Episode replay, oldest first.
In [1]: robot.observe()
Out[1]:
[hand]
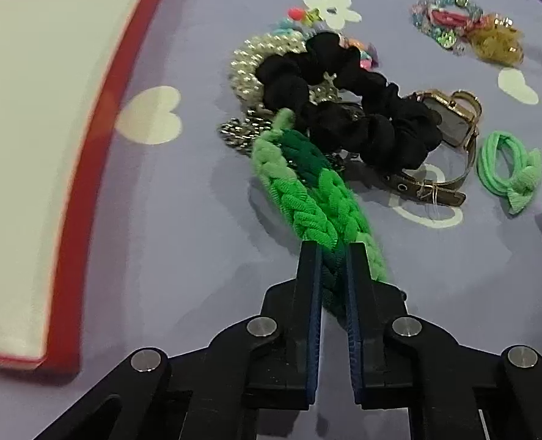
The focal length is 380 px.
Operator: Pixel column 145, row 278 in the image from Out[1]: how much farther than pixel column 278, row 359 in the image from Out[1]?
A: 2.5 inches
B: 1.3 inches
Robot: A: 2.5 inches
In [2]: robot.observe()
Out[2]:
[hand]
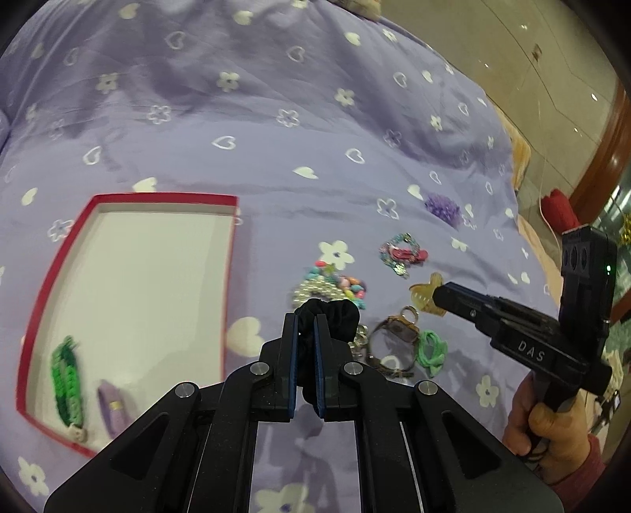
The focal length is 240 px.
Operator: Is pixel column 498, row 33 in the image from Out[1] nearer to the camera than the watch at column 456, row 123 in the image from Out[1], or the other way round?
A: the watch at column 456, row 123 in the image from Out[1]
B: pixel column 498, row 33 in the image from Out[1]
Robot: A: the watch at column 456, row 123 in the image from Out[1]
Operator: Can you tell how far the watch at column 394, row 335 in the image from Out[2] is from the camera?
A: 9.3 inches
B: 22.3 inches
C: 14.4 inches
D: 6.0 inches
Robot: A: 9.3 inches
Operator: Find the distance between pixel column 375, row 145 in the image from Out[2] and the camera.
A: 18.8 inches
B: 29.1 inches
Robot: A: 18.8 inches
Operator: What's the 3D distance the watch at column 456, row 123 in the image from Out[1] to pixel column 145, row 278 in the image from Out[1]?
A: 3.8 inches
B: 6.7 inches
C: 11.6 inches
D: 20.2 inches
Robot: B: 6.7 inches
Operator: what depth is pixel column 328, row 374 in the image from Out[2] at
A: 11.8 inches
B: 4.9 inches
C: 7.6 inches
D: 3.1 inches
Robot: D: 3.1 inches
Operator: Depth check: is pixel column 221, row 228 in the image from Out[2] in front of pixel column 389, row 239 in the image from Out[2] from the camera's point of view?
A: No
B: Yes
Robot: B: Yes
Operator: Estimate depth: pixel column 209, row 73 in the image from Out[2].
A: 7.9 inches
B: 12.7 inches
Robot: B: 12.7 inches
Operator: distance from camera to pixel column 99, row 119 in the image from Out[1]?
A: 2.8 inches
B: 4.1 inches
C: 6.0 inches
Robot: C: 6.0 inches
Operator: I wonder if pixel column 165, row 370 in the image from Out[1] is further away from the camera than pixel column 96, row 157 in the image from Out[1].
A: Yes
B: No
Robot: B: No
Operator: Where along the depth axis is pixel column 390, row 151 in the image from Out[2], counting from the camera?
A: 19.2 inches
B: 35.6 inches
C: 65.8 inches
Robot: A: 19.2 inches
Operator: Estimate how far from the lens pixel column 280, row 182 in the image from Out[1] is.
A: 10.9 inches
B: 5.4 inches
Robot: B: 5.4 inches
